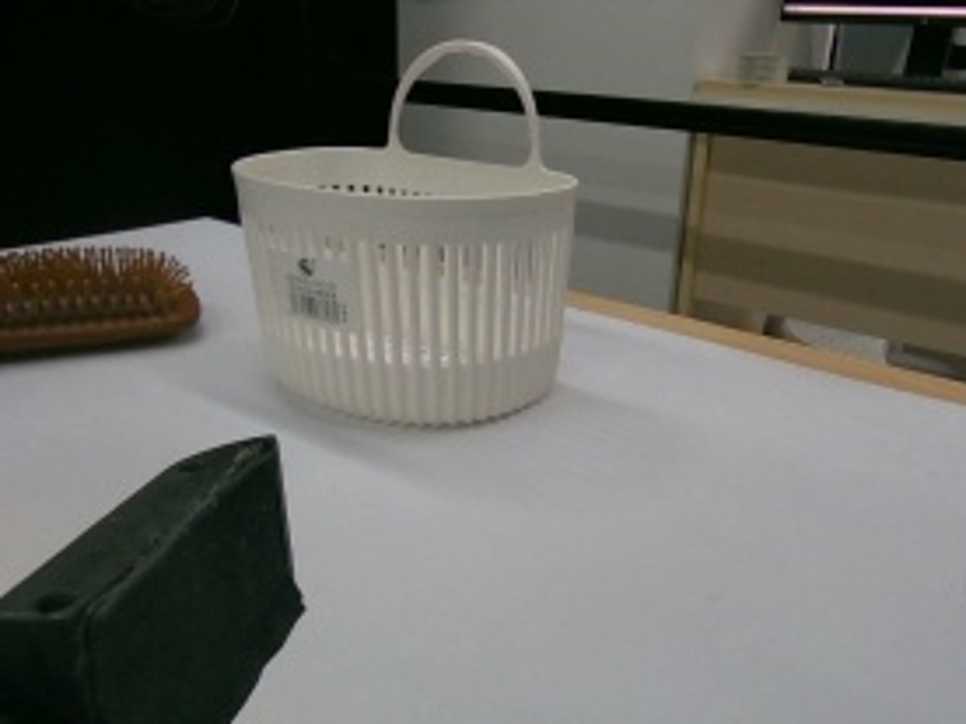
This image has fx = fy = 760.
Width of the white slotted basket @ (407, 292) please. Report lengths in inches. 5.6 inches
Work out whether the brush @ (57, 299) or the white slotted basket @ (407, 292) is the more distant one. The brush
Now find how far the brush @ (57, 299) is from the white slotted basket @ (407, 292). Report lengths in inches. 8.8 inches
